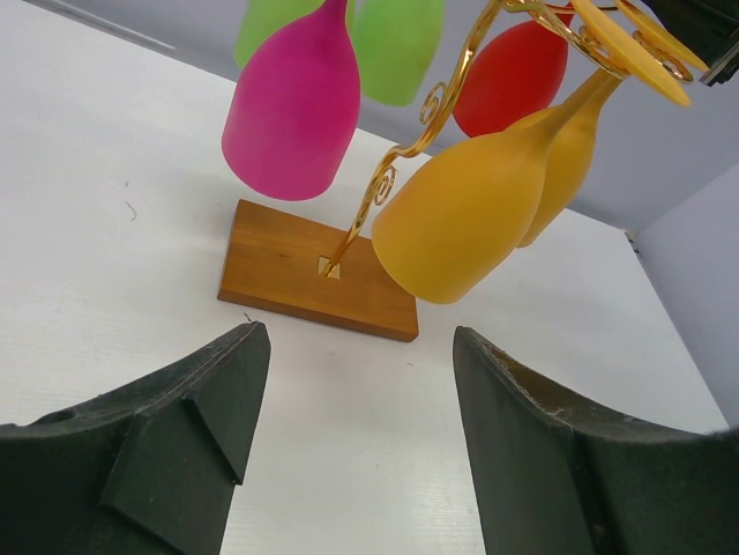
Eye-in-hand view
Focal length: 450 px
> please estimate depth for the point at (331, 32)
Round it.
24 cm
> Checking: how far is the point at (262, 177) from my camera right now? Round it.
29 cm
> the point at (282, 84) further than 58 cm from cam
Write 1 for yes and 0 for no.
0
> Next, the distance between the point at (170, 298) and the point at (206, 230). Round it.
9 cm
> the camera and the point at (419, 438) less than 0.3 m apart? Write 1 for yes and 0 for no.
0
